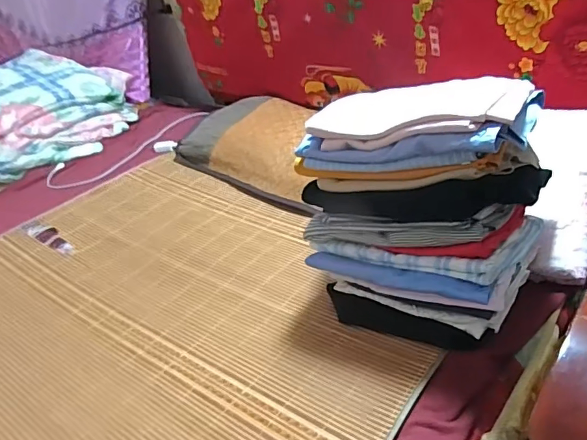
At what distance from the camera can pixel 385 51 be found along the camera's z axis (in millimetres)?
1052

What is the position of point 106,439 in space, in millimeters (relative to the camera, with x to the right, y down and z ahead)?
(-231, 288, 648)

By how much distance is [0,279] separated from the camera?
3.342ft

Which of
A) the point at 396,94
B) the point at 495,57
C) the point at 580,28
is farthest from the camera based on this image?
the point at 495,57

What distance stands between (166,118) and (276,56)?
0.50 metres

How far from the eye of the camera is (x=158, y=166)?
1.32 meters

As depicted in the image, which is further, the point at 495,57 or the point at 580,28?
the point at 495,57

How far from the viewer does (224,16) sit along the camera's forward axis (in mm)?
1330

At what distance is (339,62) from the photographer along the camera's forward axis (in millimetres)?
1160

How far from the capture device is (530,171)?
1.960 feet

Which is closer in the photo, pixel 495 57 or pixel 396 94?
pixel 396 94

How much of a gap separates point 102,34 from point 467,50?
47.64 inches

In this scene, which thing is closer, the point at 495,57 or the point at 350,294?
the point at 350,294

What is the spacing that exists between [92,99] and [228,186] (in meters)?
0.56

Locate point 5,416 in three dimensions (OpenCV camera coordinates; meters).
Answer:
(-0.385, 0.279, 0.730)

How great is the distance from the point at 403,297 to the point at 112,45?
138.2 centimetres

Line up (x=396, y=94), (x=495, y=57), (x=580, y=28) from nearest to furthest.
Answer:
1. (x=396, y=94)
2. (x=580, y=28)
3. (x=495, y=57)

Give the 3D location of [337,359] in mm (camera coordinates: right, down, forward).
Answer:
(67, 201, 656)

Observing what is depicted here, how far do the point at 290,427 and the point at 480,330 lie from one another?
276mm

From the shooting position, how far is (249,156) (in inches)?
46.33

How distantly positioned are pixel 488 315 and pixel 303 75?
852mm

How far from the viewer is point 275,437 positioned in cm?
58.1

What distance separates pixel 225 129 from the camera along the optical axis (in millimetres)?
1260
